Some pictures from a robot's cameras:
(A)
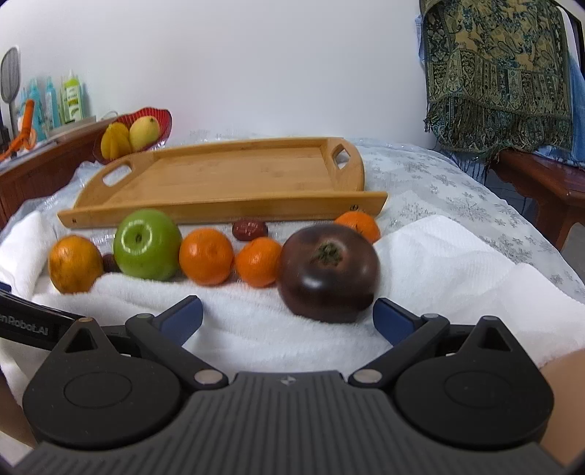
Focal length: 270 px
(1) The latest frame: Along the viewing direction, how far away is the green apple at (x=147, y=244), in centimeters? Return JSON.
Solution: {"answer_cm": 17.1}
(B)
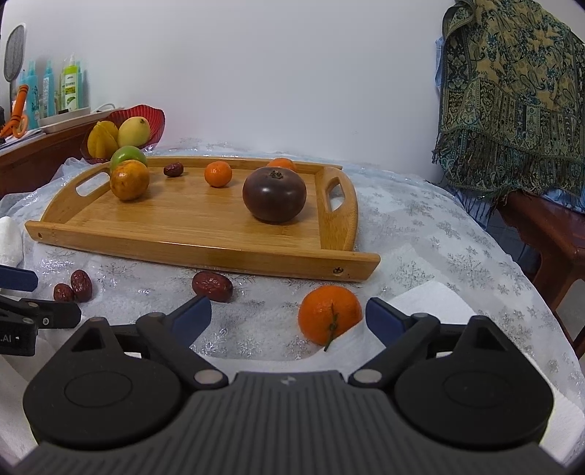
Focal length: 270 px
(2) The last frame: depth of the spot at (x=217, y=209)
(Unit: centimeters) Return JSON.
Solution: {"answer_cm": 29.4}
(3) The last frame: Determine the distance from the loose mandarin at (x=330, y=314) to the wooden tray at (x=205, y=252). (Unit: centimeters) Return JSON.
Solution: {"answer_cm": 10.8}
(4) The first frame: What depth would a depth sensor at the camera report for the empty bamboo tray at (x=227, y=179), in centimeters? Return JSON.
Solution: {"answer_cm": 33.6}
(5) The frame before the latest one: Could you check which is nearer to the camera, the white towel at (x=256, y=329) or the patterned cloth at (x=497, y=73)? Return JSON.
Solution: {"answer": "white towel"}
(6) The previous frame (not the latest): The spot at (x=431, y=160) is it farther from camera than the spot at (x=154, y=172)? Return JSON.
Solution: {"answer": true}
